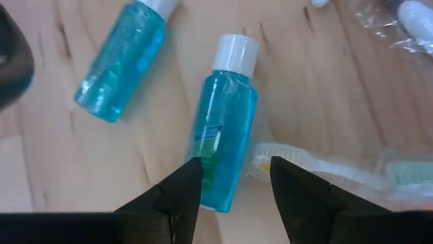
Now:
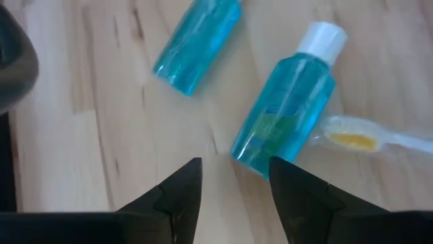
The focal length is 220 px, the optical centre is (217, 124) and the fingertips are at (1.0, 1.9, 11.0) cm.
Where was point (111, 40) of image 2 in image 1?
[38, 60]
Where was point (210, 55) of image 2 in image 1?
[136, 77]
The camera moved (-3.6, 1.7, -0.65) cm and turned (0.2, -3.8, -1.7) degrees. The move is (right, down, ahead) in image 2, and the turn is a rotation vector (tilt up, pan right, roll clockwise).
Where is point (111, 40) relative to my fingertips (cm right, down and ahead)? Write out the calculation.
Same point in image 1: (38, 60)
Lens distortion: small
With the camera's turn undone = (38, 60) rotated by (-0.2, 3.8, 1.7) degrees = (63, 59)
Disparity in x = 63 - 111 = -48 px
Pixels from centre = 63 - 217 = -154 px
Depth = (focal length * move right - pixels from centre * move ahead) / disparity = (220 * (-3.6) - (-154) * (-0.65)) / (-48) = (-792 - 100.1) / (-48) = -892.1 / (-48) = 18.6 cm
Right of the camera = (x - centre x) * depth / focal length = (111 - 217) * 18.6 / 220 = -9.0 cm
Down from the camera = (y - centre y) * depth / focal length = (40 - 124) * 18.6 / 220 = -7.1 cm
Offset = (right, down, depth) - fingertips = (-9.0, -7.1, 18.6) - (1.0, 1.9, 11.0) = (-10.0, -9.0, 7.6) cm
Would the fingertips close on that exact spot? no
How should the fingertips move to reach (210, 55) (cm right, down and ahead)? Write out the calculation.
Same point in image 1: (136, 77)
Lens distortion: small
With the camera's turn undone = (136, 77) rotated by (-0.2, 3.8, 1.7) degrees = (154, 77)
Disparity in x = 154 - 210 = -56 px
Pixels from centre = 154 - 217 = -63 px
Depth = (focal length * move right - pixels from centre * move ahead) / disparity = (220 * (-3.6) - (-63) * (-0.65)) / (-56) = (-792 - 40.95) / (-56) = -832.95 / (-56) = 14.9 cm
Right of the camera = (x - centre x) * depth / focal length = (210 - 217) * 14.9 / 220 = -0.5 cm
Down from the camera = (y - centre y) * depth / focal length = (55 - 124) * 14.9 / 220 = -4.7 cm
Offset = (right, down, depth) - fingertips = (-0.5, -4.7, 14.9) - (1.0, 1.9, 11.0) = (-1.5, -6.6, 3.9) cm
Would the fingertips close on that exact spot? no
